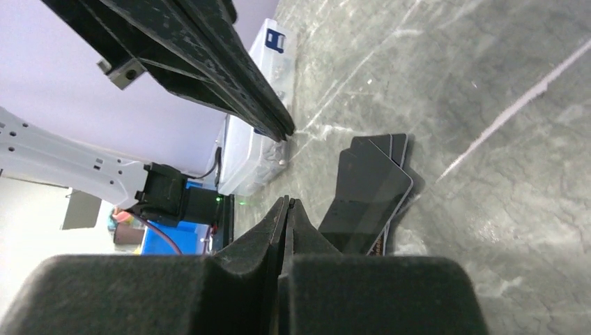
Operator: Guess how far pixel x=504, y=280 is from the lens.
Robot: Close to 4.3 in.
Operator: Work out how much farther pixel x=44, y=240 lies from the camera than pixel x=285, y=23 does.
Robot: It's 84.5 in farther away.
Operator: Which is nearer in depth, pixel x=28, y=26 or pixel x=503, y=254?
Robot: That would be pixel x=503, y=254.
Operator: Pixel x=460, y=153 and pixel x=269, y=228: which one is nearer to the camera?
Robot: Pixel x=269, y=228 sits closer.
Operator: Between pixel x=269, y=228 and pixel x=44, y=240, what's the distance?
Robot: Looks like 134.9 in.
